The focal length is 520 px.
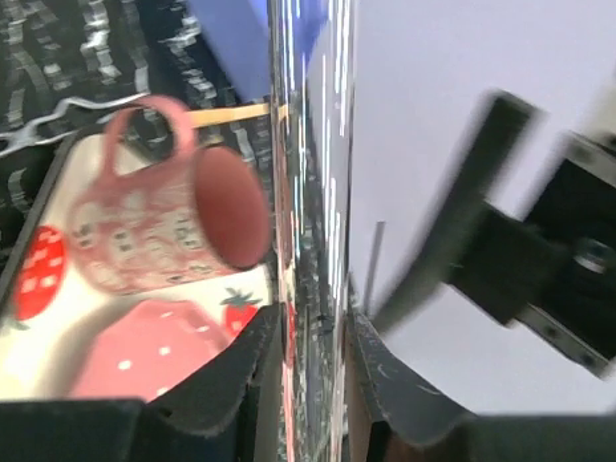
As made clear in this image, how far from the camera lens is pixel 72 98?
0.404 meters

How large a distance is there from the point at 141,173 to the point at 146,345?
0.137 m

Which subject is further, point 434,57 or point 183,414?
point 434,57

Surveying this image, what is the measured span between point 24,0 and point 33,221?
0.171 meters

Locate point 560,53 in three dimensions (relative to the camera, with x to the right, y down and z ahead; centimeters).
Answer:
(33.6, -23.5, 68.5)

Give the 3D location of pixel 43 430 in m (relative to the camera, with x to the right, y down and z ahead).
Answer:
(-0.017, 0.013, 0.033)

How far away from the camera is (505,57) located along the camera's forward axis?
2.344 feet

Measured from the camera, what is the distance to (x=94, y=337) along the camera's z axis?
0.347m

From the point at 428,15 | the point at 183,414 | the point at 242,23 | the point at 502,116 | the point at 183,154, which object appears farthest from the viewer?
the point at 428,15

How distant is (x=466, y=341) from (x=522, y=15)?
18.66 inches

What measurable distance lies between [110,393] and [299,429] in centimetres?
24.8

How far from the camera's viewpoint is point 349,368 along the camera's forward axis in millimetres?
115

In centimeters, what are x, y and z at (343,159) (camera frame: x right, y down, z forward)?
(0.8, -1.6, 12.2)

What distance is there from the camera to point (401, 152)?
0.791m

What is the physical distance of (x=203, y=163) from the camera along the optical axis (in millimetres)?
346

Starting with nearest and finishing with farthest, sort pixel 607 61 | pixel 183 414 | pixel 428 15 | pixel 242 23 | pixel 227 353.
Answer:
pixel 183 414 → pixel 227 353 → pixel 242 23 → pixel 607 61 → pixel 428 15

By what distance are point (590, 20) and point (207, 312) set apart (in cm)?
60.4

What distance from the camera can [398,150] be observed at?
0.792 metres

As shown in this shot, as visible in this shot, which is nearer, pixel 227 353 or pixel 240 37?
pixel 227 353

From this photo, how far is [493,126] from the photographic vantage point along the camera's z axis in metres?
0.216

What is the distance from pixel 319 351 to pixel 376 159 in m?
0.686

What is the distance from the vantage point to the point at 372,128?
805 mm

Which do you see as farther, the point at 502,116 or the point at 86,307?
the point at 86,307
